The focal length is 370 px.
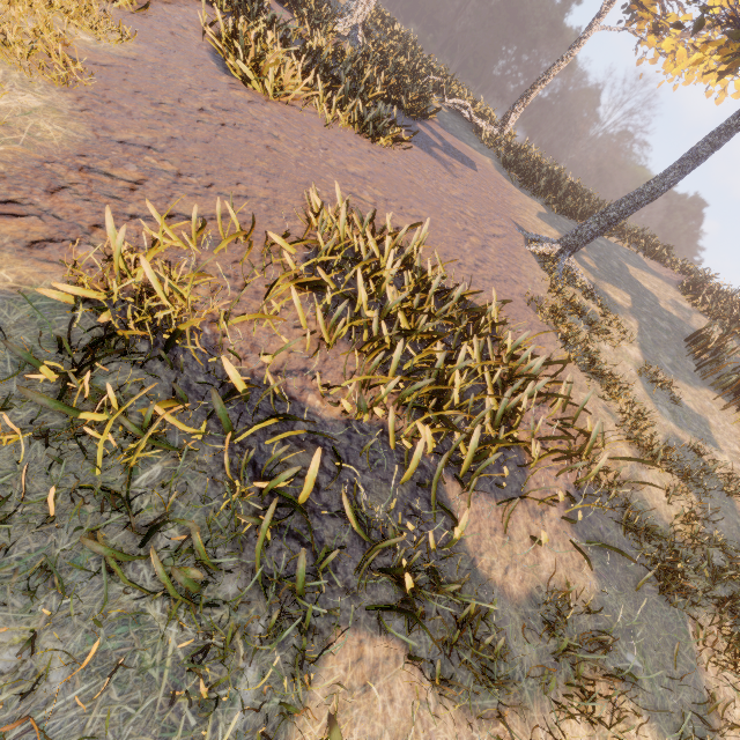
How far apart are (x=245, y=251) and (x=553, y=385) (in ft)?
20.1

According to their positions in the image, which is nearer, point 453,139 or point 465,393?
point 465,393

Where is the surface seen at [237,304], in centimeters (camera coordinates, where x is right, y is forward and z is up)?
(-171, 479, 85)

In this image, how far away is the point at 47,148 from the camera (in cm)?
521

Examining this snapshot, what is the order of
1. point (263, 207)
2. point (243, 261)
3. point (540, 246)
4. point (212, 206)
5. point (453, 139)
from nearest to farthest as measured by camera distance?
point (243, 261)
point (212, 206)
point (263, 207)
point (540, 246)
point (453, 139)

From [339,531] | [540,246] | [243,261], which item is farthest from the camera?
[540,246]

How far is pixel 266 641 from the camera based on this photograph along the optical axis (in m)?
2.84

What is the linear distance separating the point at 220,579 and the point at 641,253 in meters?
26.4

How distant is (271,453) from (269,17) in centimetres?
1617

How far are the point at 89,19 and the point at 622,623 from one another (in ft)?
47.5

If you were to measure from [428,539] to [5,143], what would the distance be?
7.37 m

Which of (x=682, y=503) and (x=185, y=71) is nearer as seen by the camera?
(x=682, y=503)

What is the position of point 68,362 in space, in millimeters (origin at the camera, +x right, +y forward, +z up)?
(-2692, 3307, 67)

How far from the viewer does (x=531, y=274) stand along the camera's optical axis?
1152 cm

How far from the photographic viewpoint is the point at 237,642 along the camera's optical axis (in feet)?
9.02

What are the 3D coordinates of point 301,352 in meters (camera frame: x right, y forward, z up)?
(-0.88, 4.71, 0.23)

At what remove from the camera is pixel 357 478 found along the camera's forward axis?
162 inches

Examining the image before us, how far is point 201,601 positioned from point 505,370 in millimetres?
5423

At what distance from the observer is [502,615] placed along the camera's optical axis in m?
3.96

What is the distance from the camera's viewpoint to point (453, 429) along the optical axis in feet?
15.2

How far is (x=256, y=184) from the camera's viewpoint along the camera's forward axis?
683cm

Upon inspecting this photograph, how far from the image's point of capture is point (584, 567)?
16.3ft

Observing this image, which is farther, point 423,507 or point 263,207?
point 263,207
